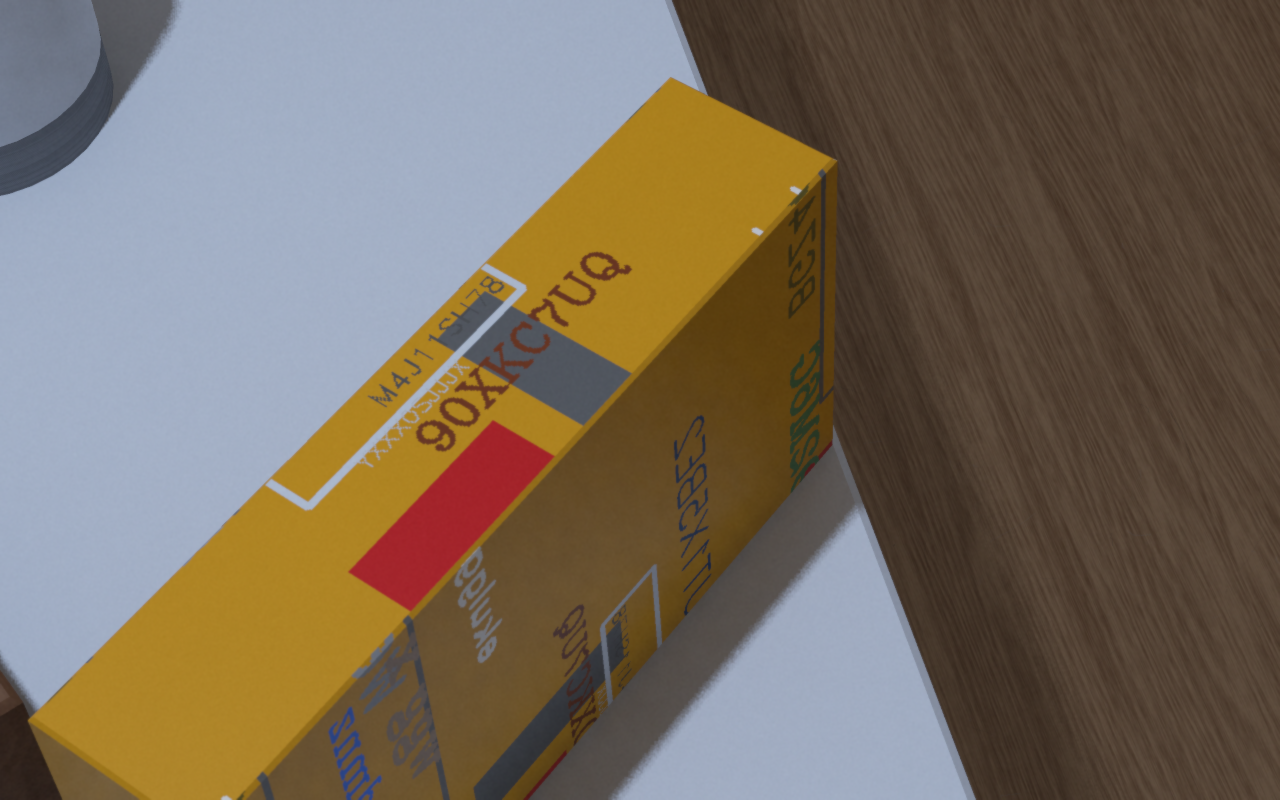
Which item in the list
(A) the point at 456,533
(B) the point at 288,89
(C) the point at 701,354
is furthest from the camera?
(B) the point at 288,89

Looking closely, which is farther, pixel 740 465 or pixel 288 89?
pixel 288 89

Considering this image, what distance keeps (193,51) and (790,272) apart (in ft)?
0.670

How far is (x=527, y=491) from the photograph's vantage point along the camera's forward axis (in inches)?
17.51

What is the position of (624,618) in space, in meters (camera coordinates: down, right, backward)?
(0.041, -0.003, -0.505)

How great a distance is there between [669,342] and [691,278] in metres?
0.014

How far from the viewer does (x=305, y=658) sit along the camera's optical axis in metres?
0.426

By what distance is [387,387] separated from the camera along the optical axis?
0.459 m

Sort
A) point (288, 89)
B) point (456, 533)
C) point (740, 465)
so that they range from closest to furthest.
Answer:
point (456, 533), point (740, 465), point (288, 89)

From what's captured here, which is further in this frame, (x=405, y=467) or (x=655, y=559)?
(x=655, y=559)

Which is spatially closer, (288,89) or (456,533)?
(456,533)

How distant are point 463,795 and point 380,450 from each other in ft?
0.231

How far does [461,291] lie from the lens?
47.1 cm

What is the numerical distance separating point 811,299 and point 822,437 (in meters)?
0.049

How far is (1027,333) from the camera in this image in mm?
1513

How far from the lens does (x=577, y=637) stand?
491 millimetres

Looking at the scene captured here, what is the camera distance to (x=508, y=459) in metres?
0.448

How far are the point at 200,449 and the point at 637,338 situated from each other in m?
0.138

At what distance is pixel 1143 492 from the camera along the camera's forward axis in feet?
4.734

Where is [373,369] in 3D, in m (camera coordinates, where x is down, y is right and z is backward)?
(-0.007, -0.057, -0.574)

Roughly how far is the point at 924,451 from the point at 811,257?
0.977 meters

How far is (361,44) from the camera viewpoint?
0.635 meters

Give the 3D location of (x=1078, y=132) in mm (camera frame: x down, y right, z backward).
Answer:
(-160, 262, -1605)
